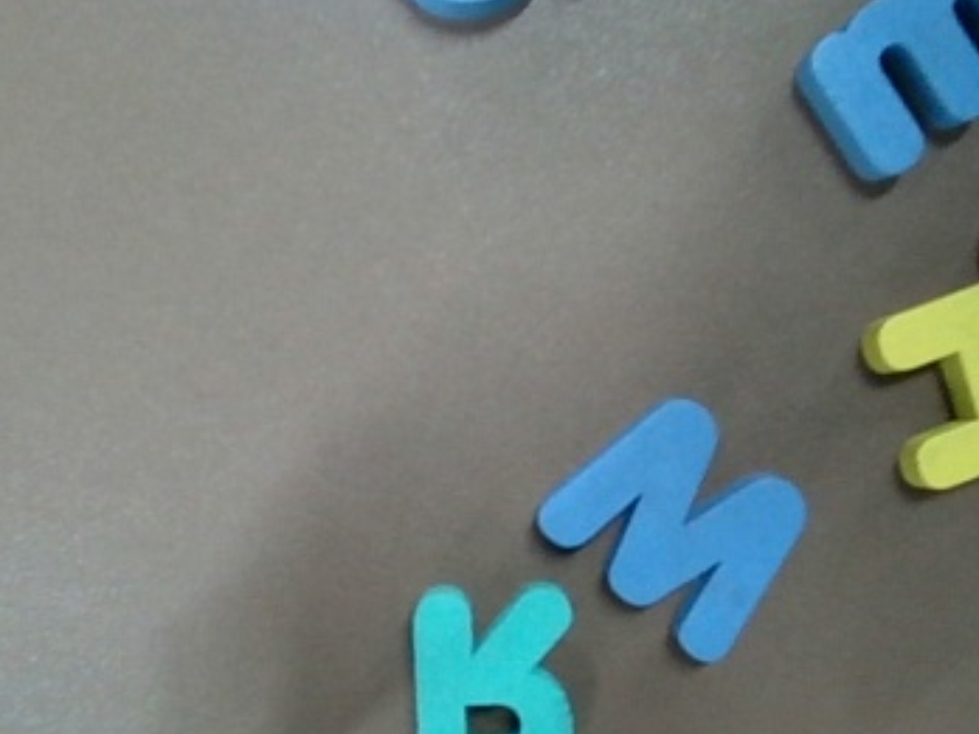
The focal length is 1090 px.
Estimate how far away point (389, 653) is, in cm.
18.3
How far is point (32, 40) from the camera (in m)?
0.17
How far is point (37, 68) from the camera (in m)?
0.17
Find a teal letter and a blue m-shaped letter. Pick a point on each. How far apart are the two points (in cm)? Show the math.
Teal letter: at (459, 676), depth ≈ 17.6 cm
Blue m-shaped letter: at (727, 546), depth ≈ 17.5 cm
Offset across the image ≈ 4.8 cm
Depth offset = 17.6 - 17.5 = 0.1 cm
Straight-line distance = √(offset across the image² + depth offset²) = √(4.8² + 0.1²) = 4.8 cm
